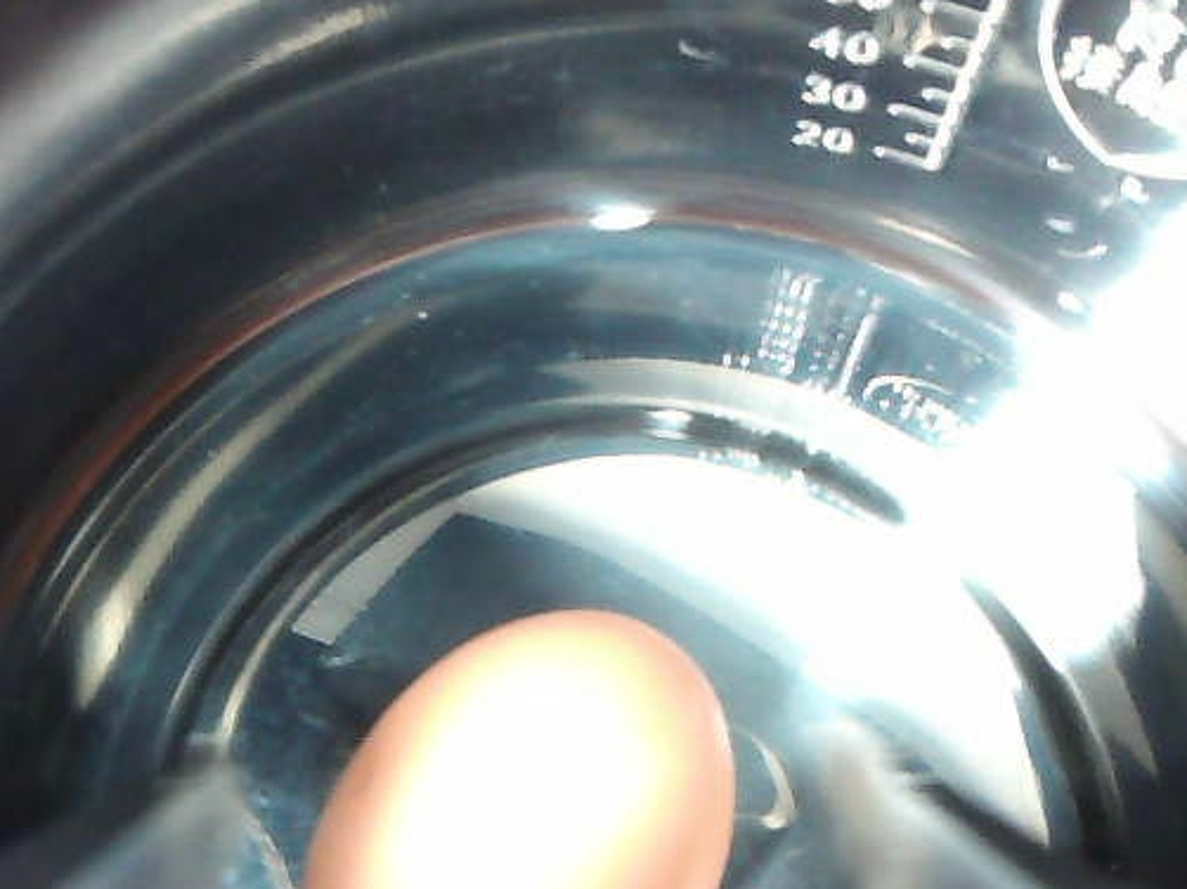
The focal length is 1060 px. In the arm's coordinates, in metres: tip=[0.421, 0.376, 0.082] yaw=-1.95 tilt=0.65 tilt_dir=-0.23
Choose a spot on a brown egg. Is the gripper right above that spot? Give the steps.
Brown egg: at (521, 847)
Spot straight below the gripper: (543, 765)
Offset right in the picture ≈ 0.001 m
Offset up in the picture ≈ -0.009 m
Picture right, in the arm's axes = (cos(yaw), sin(yaw)) = (cos(-1.95), sin(-1.95)) = (-0.370, -0.929)
Picture up, in the arm's axes = (-sin(yaw), cos(yaw)) = (0.929, -0.370)
Move = offset right × picture right + offset up × picture up = 0.001 × (-0.370, -0.929) + (-0.009) × (0.929, -0.370) = (-0.009, 0.002) m
New position = tip + move = (0.421, 0.376) + (-0.009, 0.002) = (0.412, 0.378) m
Length of the move = √((-0.009)² + 0.002²) = 0.009 m
Lined up (within 0.02 m)? 0.009 < 0.02, so yes
